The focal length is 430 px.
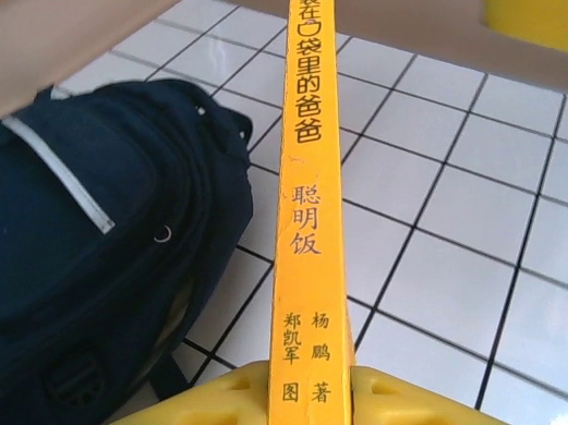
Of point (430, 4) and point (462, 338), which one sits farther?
point (430, 4)

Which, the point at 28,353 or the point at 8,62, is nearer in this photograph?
the point at 28,353

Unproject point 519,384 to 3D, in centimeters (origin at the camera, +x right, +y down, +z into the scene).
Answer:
(18.2, 13.3, 31.7)

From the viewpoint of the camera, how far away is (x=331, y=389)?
66 mm

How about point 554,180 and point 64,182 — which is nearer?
point 64,182

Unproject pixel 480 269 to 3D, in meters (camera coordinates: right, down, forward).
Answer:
(0.179, 0.052, 0.383)

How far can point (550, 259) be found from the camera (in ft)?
1.266

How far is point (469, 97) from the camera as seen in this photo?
54.2cm

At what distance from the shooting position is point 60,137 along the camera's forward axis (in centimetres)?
37.2

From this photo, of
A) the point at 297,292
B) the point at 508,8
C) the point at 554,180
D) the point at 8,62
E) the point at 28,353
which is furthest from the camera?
the point at 8,62

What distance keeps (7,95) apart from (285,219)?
2.009ft

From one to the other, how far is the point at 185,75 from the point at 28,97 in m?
0.207

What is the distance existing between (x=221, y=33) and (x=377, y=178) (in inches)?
14.32

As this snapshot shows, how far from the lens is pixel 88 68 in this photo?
24.36 inches

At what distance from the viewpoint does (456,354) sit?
1.099 ft

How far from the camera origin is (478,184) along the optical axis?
449mm

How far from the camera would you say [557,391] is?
312 millimetres

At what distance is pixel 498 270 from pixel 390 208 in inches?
4.59

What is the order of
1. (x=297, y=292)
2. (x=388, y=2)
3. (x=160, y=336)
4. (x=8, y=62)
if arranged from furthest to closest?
(x=388, y=2)
(x=8, y=62)
(x=160, y=336)
(x=297, y=292)

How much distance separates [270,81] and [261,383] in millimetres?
542

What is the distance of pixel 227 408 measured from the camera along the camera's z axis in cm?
7.1

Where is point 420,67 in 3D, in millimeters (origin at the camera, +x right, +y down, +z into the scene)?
(187, -199, 588)

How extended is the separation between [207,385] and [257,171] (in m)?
0.403
